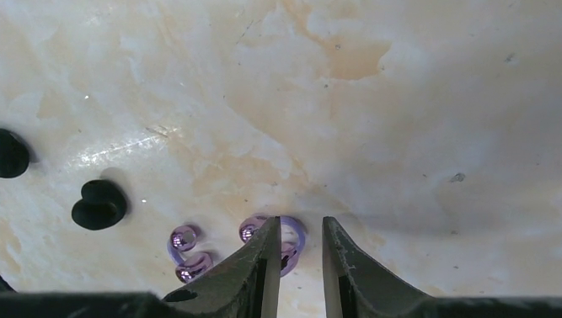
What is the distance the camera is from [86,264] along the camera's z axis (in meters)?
0.23

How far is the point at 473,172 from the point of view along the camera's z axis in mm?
125

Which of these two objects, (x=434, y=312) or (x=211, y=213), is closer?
(x=434, y=312)

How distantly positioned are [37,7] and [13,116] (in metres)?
0.06

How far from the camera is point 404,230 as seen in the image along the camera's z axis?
0.15 meters

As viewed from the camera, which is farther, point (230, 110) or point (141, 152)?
point (141, 152)

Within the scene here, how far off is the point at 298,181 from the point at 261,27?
0.06 m

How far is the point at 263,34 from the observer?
0.12 metres

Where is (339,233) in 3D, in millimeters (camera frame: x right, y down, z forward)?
(19, 25, 119)

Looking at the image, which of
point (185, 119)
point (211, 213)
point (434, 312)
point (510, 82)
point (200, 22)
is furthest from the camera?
point (211, 213)

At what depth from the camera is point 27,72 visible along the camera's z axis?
165mm

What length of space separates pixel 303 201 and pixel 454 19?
8.8cm

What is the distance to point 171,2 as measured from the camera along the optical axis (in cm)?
13.0

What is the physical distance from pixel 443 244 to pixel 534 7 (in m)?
0.09

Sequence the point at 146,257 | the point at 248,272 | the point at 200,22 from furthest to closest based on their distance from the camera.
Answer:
the point at 146,257 > the point at 200,22 > the point at 248,272

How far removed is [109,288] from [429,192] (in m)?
0.20

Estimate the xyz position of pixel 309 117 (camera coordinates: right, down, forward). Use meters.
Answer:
(0.011, -0.015, 0.135)

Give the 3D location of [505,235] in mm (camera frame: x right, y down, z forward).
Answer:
(87, 30, 133)

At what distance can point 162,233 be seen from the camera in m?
0.19

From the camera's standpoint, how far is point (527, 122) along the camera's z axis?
112 millimetres

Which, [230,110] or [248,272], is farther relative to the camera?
[230,110]

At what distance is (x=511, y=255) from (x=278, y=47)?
12.1 cm

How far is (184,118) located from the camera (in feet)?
0.50
